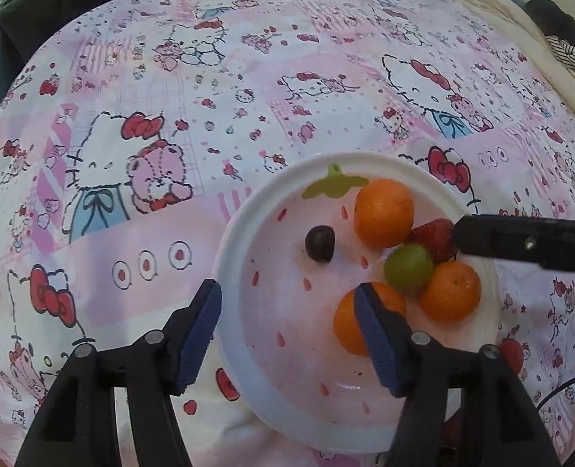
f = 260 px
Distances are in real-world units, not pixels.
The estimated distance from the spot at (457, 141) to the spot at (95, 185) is 31.6 cm.
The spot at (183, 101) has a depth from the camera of 19.9 cm.
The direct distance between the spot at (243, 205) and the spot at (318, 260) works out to 5.8 cm.
